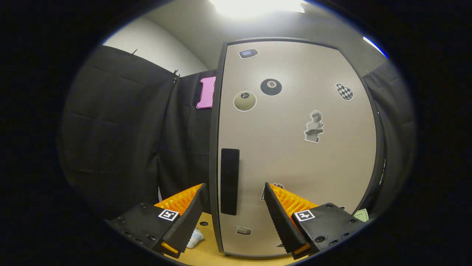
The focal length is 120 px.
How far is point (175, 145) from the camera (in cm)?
87.5
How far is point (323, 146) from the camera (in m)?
0.168
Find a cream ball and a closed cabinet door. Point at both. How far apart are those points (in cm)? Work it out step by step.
Cream ball: at (245, 101), depth: about 22.4 cm
Closed cabinet door: at (295, 155), depth: about 18.5 cm
Offset across the image: about 14.3 cm
Depth offset = 22.4 - 18.5 = 3.9 cm
Distance = sqrt(offset across the image^2 + depth offset^2) = sqrt(14.3^2 + 3.9^2) = 14.8 cm
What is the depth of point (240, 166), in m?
0.212
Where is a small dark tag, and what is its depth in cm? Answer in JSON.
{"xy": [248, 54], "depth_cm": 23.7}
